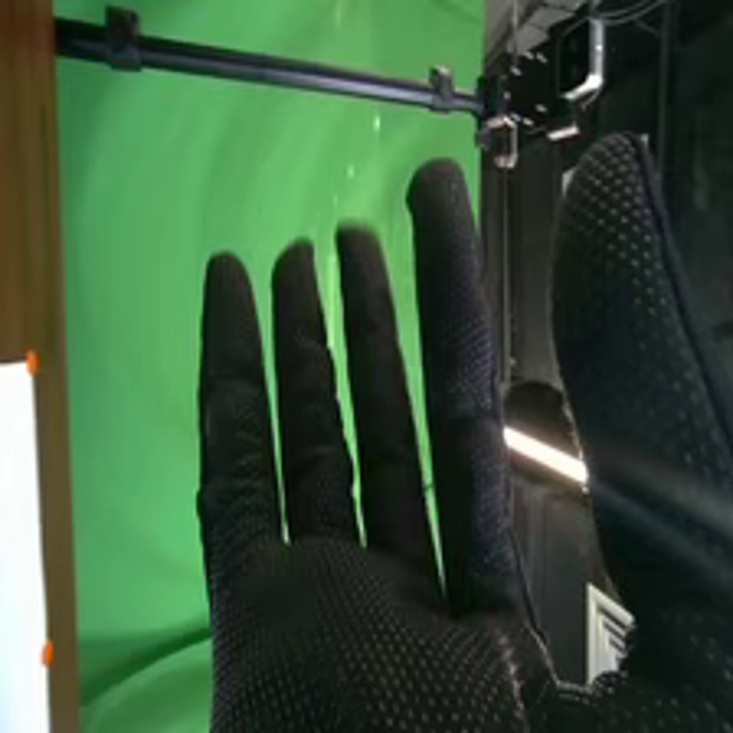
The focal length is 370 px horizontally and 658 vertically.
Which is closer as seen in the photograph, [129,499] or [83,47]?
[83,47]

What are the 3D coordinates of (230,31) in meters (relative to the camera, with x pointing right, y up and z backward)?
(-0.428, 0.576, -1.128)

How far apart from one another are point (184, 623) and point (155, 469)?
0.32m

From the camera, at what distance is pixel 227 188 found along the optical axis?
3.862 feet

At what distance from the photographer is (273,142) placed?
3.947 feet

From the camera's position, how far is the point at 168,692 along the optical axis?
3.979ft

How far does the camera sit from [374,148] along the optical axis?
129.2cm

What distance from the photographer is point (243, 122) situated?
1.18 metres

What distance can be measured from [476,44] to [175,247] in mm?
1133

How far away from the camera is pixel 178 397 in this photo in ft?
3.80

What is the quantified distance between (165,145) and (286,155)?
360 millimetres

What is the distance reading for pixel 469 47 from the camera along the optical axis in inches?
53.89

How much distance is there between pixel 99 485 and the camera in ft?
3.63

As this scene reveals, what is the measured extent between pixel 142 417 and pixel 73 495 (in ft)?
0.72

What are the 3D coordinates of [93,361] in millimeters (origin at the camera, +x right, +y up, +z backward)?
(-813, 4, -1078)

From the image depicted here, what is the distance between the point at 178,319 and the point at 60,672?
0.88 m

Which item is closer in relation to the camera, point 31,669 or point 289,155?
point 31,669

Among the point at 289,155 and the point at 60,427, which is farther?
the point at 289,155

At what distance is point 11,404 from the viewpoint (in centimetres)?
30.6

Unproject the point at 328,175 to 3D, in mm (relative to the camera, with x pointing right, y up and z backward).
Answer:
(-139, 361, -1254)

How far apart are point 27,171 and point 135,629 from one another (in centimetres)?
112.4
